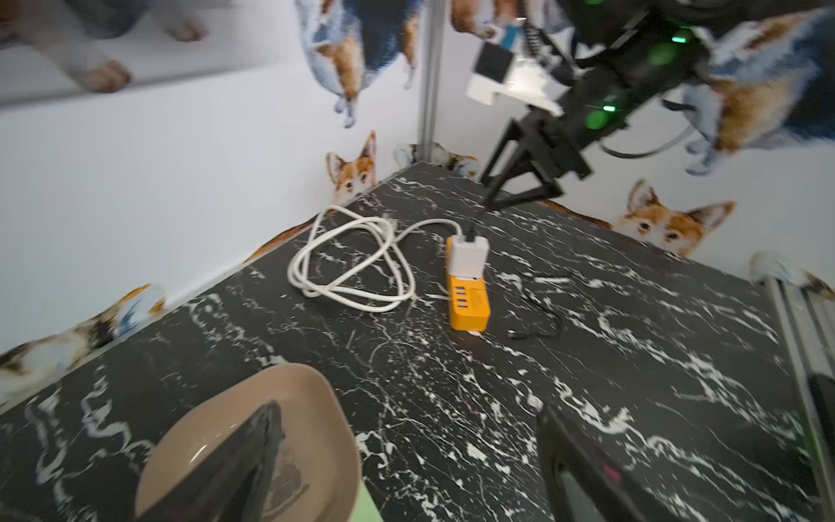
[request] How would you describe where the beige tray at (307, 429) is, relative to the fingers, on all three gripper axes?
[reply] left 9.0cm, then down 16.0cm, then forward 10.5cm
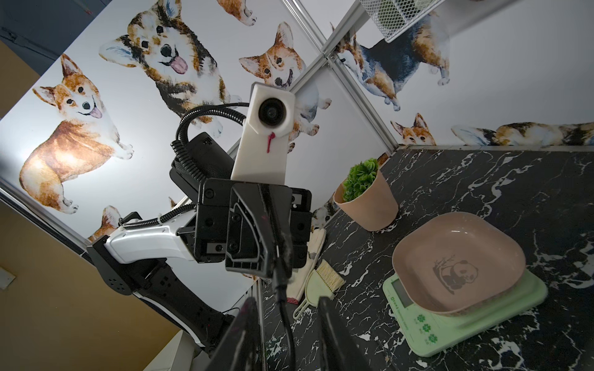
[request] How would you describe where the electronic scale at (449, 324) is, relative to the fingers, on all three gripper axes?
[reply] right 21.8cm, then down 19.3cm, then forward 11.4cm
